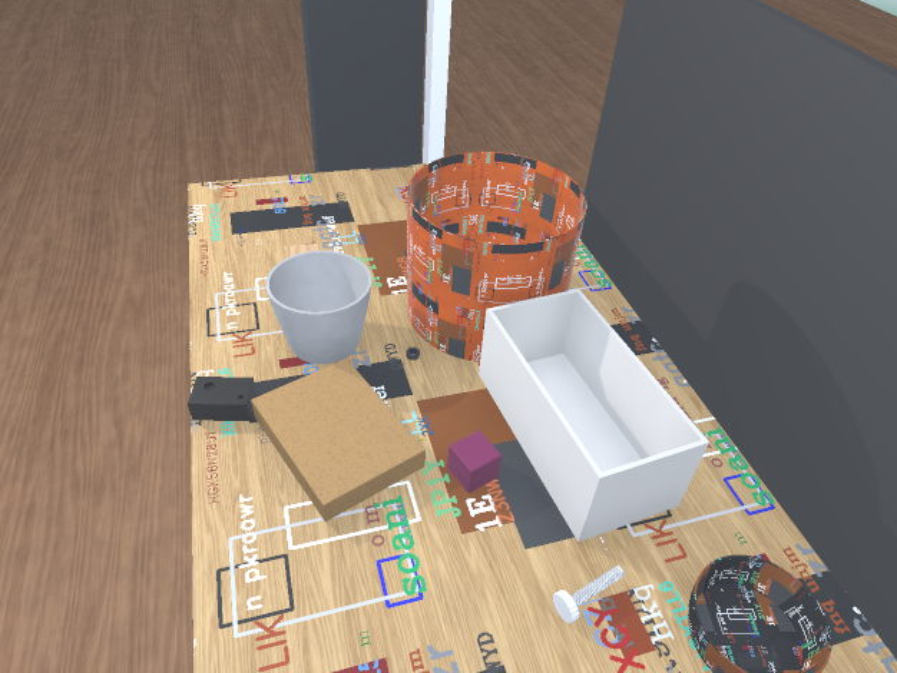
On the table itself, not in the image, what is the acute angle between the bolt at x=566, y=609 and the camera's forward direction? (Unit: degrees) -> 55
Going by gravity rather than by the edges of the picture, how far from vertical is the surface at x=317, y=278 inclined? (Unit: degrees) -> 10
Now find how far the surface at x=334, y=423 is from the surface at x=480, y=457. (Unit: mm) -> 168
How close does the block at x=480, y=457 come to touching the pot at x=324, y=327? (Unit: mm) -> 202
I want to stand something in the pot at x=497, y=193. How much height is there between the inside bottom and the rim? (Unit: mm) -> 186
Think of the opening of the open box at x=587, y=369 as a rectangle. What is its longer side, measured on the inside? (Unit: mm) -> 245
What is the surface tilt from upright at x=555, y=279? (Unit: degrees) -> 1
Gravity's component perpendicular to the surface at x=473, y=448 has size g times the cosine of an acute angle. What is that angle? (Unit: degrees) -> 0
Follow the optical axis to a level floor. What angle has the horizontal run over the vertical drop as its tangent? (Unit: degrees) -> 48
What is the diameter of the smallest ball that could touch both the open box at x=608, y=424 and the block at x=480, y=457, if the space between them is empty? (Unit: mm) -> 44
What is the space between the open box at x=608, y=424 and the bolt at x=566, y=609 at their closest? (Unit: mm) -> 43
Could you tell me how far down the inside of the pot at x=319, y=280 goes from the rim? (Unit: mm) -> 97
